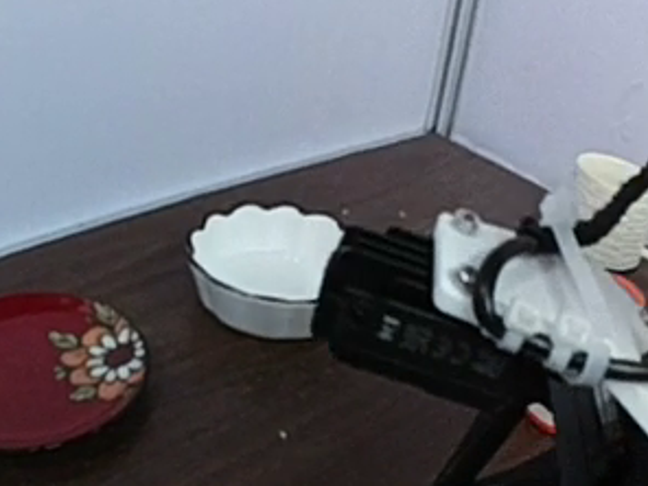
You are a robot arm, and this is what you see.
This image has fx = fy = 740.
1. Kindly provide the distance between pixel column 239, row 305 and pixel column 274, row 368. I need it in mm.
Roughly 50 millimeters.
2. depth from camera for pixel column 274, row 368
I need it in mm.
501 millimeters from the camera.
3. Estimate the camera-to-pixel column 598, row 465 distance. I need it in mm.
It's 173 millimeters away.
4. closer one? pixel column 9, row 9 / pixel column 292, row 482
Pixel column 292, row 482.
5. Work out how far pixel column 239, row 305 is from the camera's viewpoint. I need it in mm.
507 millimeters.
